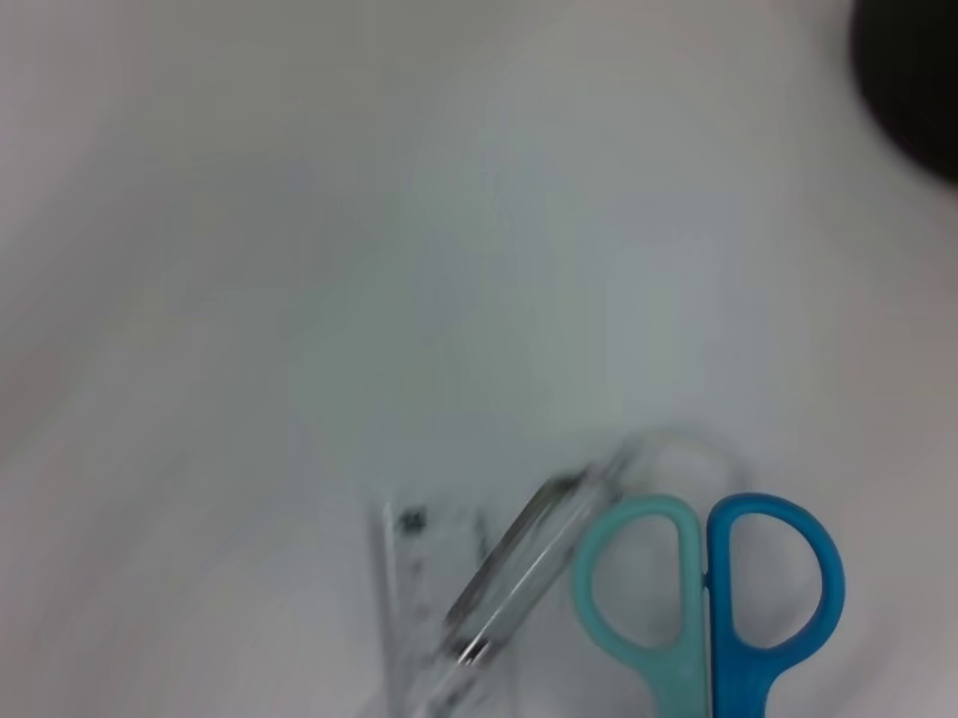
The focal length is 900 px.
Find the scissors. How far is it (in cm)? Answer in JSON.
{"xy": [674, 669], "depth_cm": 19.0}
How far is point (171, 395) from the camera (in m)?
0.228
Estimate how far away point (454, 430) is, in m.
0.218
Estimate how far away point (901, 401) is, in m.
0.207
